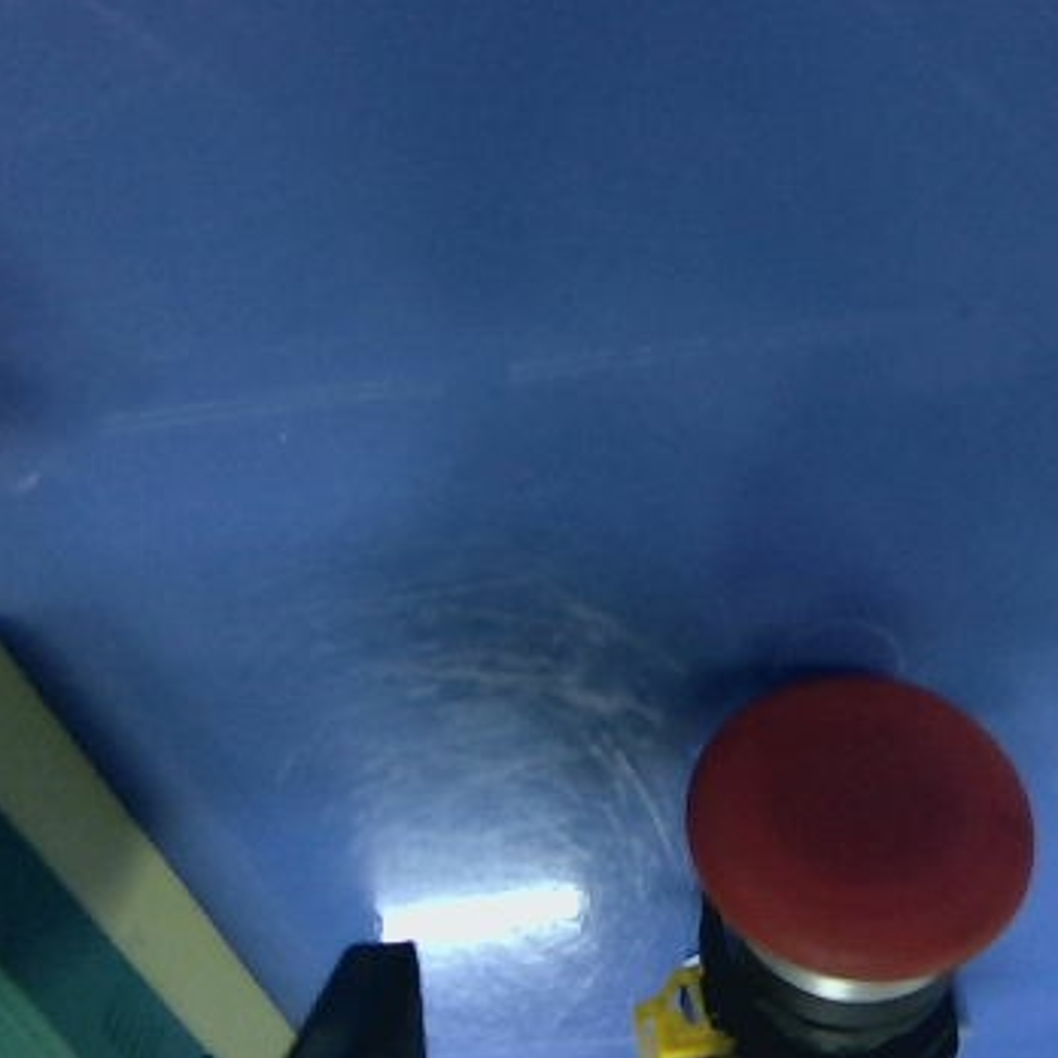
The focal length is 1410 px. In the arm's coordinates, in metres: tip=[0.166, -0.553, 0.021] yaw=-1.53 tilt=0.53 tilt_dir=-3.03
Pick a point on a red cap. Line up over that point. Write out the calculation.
Red cap: at (861, 825)
Spot straight below the gripper: (840, 962)
Error right in the picture ≈ 0.001 m
Error up in the picture ≈ 0.025 m
Picture right, in the arm's axes = (cos(yaw), sin(yaw)) = (cos(-1.53), sin(-1.53)) = (0.041, -0.999)
Picture up, in the arm's axes = (-sin(yaw), cos(yaw)) = (0.999, 0.041)
Move = error right · picture right + error up · picture up = 0.001 · (0.041, -0.999) + 0.025 · (0.999, 0.041) = (0.025, 0.000) m
Target = tip + move = (0.166, -0.553) + (0.025, 0.000) = (0.191, -0.553) m
Distance to move = √(0.025² + 0.000²) = 0.025 m
Lined up already (within 0.02 m)? 0.025 ≥ 0.02, so no
